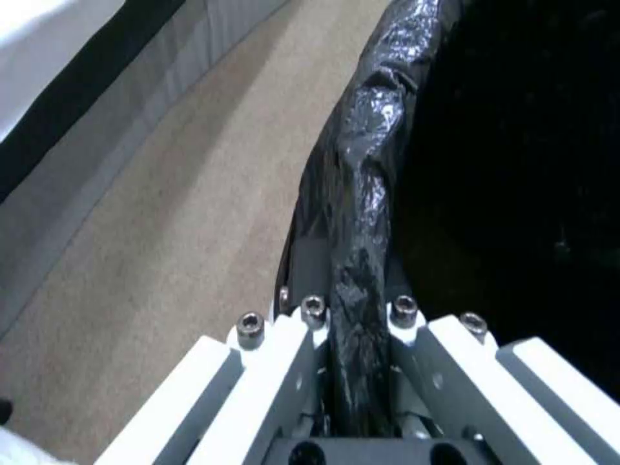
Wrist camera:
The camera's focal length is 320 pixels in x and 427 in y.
### Check: the spot at pixel (239, 281) nearer than 100 cm to camera?
yep

### Range to the spot at pixel (188, 245), in cm? No need to be exact.
54 cm

### Need depth of the spot at pixel (154, 250) from the camera. (Unit: cm) No need to be exact.
53 cm

